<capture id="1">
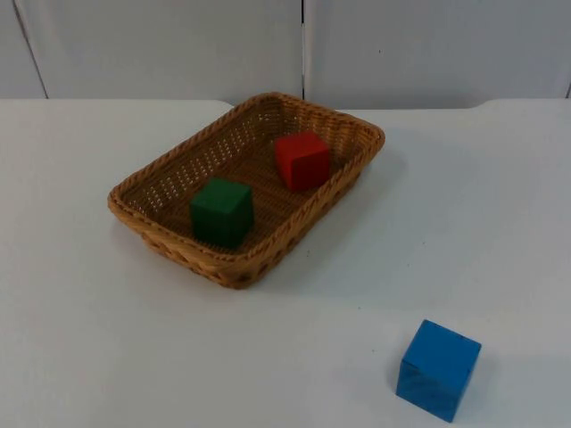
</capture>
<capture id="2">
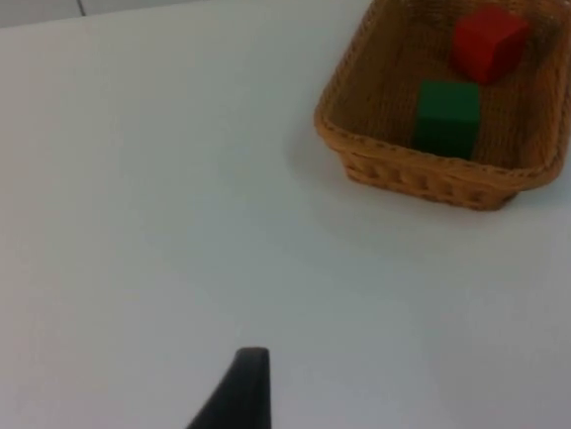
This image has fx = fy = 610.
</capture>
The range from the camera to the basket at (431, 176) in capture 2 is 0.47 metres.
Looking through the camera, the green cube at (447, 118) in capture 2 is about 0.49 metres away.
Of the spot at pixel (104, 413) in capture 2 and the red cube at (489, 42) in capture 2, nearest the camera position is the spot at pixel (104, 413) in capture 2.
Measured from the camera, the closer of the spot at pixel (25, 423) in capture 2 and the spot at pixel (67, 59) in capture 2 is the spot at pixel (25, 423) in capture 2.
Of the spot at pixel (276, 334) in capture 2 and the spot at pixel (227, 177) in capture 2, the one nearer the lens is the spot at pixel (276, 334) in capture 2.
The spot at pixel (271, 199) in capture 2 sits 0.52 metres from the camera.
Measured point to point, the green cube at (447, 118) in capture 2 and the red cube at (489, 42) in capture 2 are 0.12 metres apart.
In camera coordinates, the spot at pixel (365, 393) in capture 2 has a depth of 0.41 metres.
